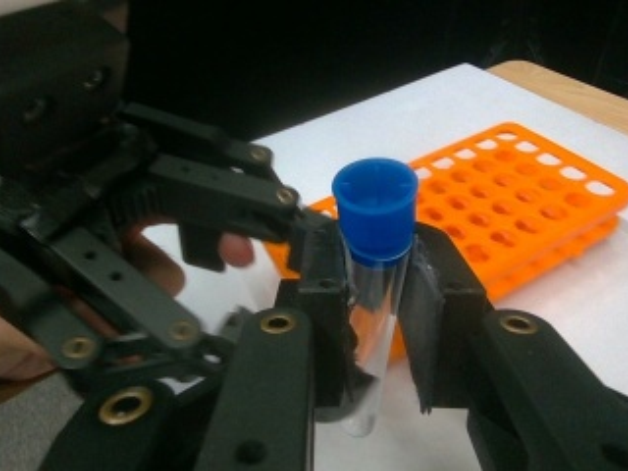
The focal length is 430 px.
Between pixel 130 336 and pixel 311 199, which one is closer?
pixel 130 336

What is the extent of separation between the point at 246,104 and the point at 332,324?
107.6 cm

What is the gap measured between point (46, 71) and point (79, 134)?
0.091ft

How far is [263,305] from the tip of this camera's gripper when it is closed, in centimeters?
22.2

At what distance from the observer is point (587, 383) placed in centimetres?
5.3

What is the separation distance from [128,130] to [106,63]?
24 millimetres

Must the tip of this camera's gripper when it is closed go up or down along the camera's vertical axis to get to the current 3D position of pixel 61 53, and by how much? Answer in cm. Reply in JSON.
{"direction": "up", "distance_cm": 5.8}

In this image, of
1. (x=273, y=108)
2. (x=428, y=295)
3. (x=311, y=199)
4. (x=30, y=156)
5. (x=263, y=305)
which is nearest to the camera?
(x=428, y=295)

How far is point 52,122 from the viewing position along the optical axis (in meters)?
0.130

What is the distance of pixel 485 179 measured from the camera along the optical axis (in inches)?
12.43

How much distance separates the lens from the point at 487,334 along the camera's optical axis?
0.216 ft

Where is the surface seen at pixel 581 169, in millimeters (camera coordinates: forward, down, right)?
(307, -49, 199)

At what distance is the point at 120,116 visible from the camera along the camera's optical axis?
0.522 ft

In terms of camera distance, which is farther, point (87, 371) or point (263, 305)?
point (263, 305)

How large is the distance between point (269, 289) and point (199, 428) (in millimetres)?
271

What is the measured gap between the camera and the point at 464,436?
0.768ft

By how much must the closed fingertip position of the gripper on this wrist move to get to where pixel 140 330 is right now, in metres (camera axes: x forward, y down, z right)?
(0.001, 0.018, -0.059)

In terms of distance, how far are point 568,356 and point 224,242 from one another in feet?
0.465

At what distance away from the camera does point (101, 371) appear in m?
0.105

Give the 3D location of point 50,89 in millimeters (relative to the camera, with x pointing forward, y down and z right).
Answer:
(122, -41, -74)

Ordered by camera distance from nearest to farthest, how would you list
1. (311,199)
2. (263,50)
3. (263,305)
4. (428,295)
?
1. (428,295)
2. (263,305)
3. (311,199)
4. (263,50)

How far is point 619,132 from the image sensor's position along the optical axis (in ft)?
1.343

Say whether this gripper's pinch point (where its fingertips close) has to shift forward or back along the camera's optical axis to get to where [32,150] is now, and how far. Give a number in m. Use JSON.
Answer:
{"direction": "forward", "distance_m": 0.018}

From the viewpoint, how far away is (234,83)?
1037 millimetres

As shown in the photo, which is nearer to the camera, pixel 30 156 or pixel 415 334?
pixel 415 334

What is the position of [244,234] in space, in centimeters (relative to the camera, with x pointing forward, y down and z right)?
(15.1, 0.0, -2.4)

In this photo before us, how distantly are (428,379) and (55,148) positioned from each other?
131mm
